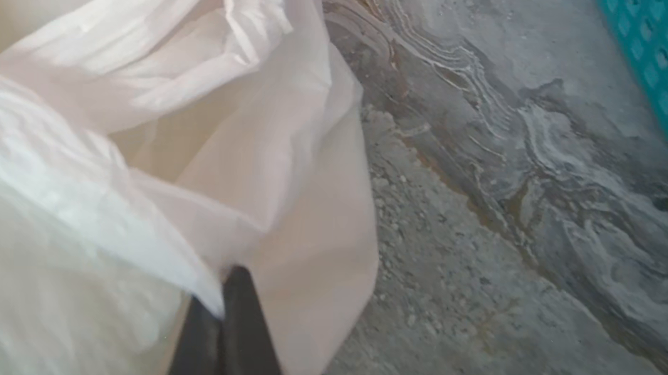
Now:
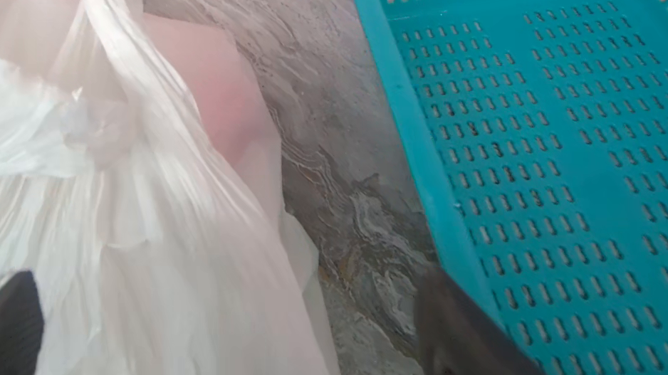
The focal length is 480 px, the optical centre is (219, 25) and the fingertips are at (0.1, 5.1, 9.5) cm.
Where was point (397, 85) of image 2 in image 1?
out of view
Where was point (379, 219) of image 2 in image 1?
[569, 144]
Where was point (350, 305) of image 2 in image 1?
[529, 267]
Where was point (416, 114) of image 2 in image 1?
out of view
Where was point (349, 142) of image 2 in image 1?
[511, 35]
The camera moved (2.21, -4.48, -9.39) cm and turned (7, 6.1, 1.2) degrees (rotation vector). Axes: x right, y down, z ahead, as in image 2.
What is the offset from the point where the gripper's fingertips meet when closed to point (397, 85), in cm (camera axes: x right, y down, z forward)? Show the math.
Same point in image 1: out of view, so can't triangulate
Depth ≈ 22.4 cm
Right of the camera ≈ 8.3 cm
Down from the camera ≈ 2.6 cm
Offset = (right, down, depth) - fingertips = (8.3, 2.6, 22.4) - (0.1, 5.1, 9.5) = (8.2, -2.5, 12.9) cm
Would closing now pinch that exact spot? no
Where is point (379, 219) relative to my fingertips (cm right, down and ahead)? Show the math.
Same point in image 1: (569, 144)
Lens distortion: small
Without the rotation = (569, 144) rotated by (-7, -6.1, -1.2) degrees = (510, 191)
Shift in x = 510 - 379 = 131 px
Pixels from centre = 510 - 219 = 291 px
Depth = (focal length * move right - pixels from centre * move ahead) / shift = (480 * 2.21 - 291 * (-9.39)) / 131 = (1060.8 - (-2732.49)) / 131 = 3793.29 / 131 = 29.0 cm
Right of the camera ≈ 9.7 cm
Down from the camera ≈ 10.9 cm
Offset = (right, down, depth) - fingertips = (9.7, 10.9, 29.0) - (0.1, 5.1, 9.5) = (9.6, 5.8, 19.5) cm
Would closing now pinch that exact spot? no
